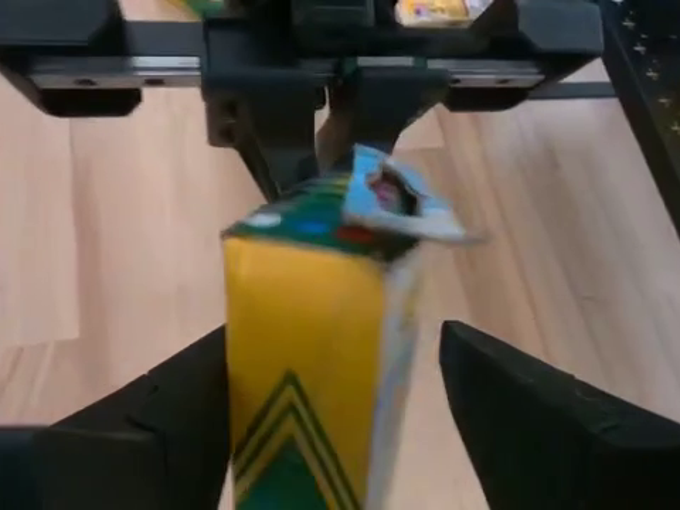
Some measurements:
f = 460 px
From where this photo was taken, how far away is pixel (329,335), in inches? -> 2.9 in.
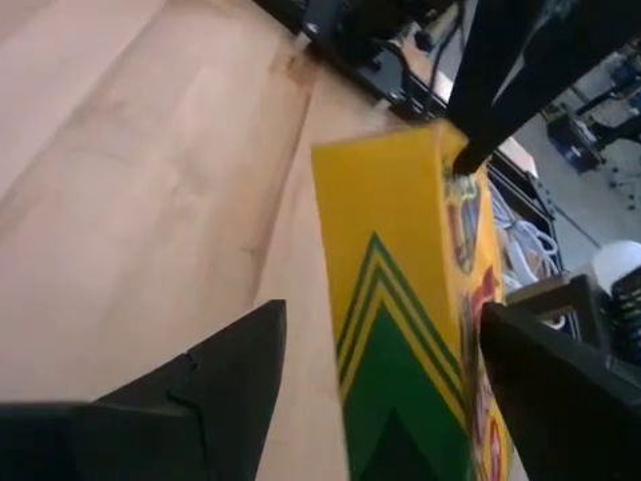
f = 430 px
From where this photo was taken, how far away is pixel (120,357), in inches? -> 8.5 in.
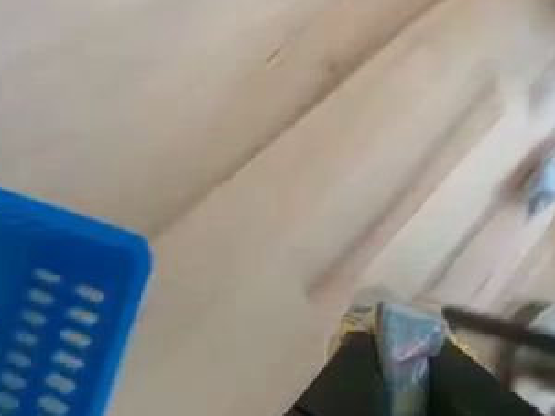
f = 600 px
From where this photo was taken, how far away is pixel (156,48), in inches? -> 9.4 in.
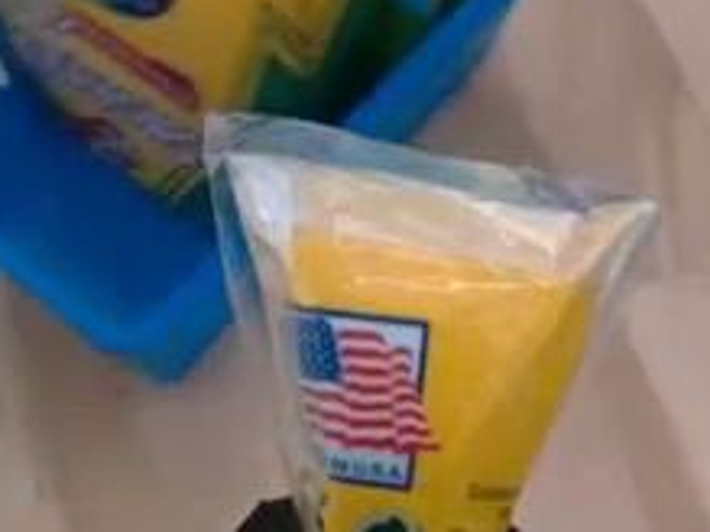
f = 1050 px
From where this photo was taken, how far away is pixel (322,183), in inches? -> 3.7 in.
